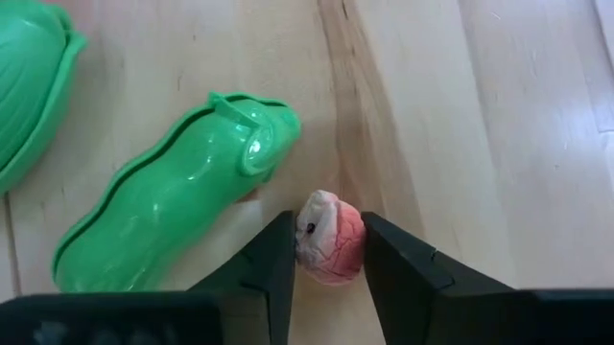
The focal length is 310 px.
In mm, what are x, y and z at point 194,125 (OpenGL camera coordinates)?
(-33, 14, -91)

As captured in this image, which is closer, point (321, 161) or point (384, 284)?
point (384, 284)

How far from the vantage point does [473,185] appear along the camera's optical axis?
11.8 centimetres

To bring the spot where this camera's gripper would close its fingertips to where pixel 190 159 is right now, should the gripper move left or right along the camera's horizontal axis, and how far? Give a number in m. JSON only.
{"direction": "left", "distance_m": 0.044}

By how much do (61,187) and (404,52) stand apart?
0.137 m

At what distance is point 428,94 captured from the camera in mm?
119

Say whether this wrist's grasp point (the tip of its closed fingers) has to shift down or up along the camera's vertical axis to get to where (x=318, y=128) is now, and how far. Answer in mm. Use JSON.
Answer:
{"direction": "up", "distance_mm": 35}

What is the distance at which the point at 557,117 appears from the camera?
4.77 inches

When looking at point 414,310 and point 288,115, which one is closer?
point 414,310

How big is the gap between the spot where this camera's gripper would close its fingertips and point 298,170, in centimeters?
2.5

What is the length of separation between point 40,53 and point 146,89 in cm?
3.1

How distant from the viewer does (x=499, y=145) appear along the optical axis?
0.392ft

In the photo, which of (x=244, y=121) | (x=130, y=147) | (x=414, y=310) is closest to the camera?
(x=414, y=310)

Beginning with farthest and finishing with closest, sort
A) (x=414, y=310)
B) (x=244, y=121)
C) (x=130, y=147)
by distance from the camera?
(x=130, y=147) > (x=244, y=121) > (x=414, y=310)

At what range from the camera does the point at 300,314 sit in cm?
11.3

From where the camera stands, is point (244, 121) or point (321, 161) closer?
point (244, 121)

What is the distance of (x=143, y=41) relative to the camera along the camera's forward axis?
115 mm

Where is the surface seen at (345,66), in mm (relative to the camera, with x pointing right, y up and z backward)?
(15, 41, -119)

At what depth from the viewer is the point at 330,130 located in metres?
0.117

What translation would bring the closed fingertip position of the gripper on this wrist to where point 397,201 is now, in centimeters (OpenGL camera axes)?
(2.3, 0.8, -0.7)

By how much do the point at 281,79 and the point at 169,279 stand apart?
0.084 meters

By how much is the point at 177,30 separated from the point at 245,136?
60mm

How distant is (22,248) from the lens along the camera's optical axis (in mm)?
109

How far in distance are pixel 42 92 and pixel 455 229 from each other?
144mm

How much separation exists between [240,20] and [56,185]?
0.090 m

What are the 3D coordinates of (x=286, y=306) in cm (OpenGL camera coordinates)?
(-0.5, -3.4, -7.9)

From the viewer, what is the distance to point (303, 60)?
0.387 feet
